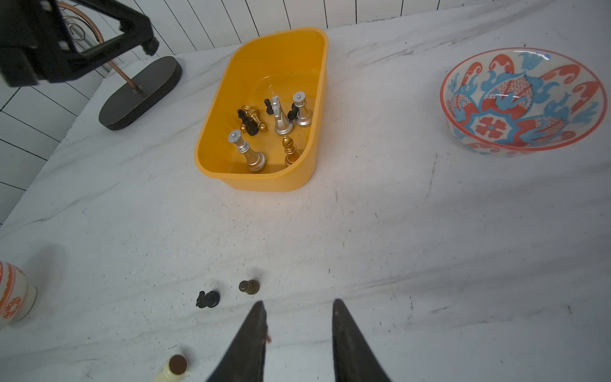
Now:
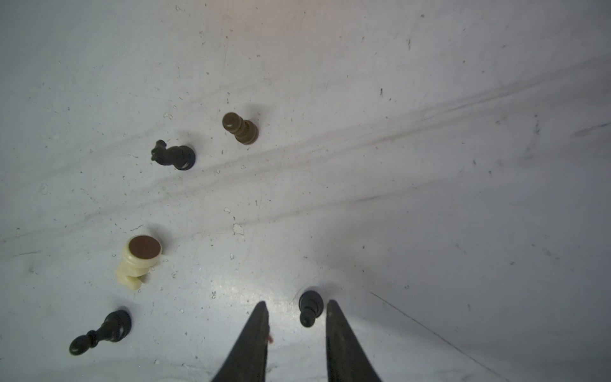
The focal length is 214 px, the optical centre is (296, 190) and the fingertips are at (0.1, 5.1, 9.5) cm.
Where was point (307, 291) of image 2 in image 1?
out of view
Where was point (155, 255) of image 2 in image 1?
[183, 371]
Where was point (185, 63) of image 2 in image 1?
[222, 236]
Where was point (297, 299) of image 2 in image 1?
out of view
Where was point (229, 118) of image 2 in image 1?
[244, 284]
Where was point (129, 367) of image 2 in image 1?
out of view
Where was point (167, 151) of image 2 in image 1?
[204, 297]
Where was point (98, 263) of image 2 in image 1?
[139, 373]
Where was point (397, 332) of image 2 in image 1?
out of view
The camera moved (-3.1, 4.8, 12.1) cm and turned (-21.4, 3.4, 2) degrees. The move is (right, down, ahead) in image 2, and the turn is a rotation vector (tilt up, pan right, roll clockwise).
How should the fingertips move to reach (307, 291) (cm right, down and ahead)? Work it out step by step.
Match in image 1: out of view, so can't triangulate
Depth by eye ≈ 13.9 cm
Right of the camera ≈ 0.7 cm
Down from the camera ≈ 6.1 cm
Offset = (right, down, depth) - fingertips = (0.7, 6.1, 13.9) - (0.1, 5.1, 9.5) = (0.6, 1.0, 4.4) cm
Would the fingertips close on that exact spot? no
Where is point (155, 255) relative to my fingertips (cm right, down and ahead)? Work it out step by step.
Match in image 1: (183, 371)
Lens distortion: small, but non-square pixels can throw off triangulation
Depth by eye ≈ 15.5 cm
Right of the camera ≈ -10.2 cm
Down from the camera ≈ 4.4 cm
Offset = (right, down, depth) - fingertips = (-10.2, 4.4, 15.5) - (0.1, 5.1, 9.5) = (-10.3, -0.7, 6.0) cm
Would the fingertips close on that exact spot? no
